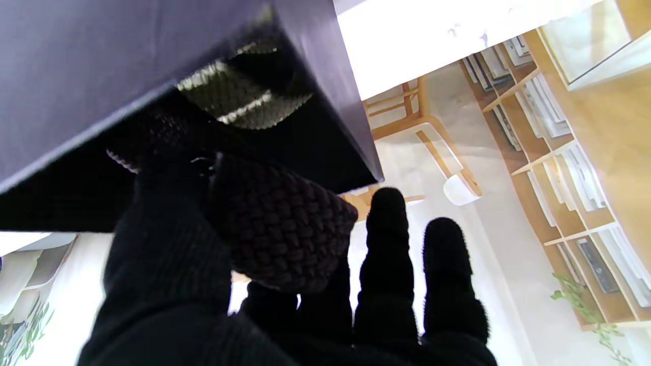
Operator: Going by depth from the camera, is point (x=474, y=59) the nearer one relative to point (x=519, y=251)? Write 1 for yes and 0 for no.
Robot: 0
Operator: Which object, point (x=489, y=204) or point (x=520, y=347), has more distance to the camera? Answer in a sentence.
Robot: The farther one is point (x=489, y=204).
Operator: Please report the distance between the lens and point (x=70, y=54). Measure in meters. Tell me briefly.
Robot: Approximately 0.069 metres.
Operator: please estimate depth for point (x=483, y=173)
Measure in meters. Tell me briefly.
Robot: Depth: 0.429 metres.
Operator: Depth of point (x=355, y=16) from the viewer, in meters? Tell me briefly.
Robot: Approximately 0.226 metres.
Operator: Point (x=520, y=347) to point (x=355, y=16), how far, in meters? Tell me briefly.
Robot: Roughly 0.441 metres.
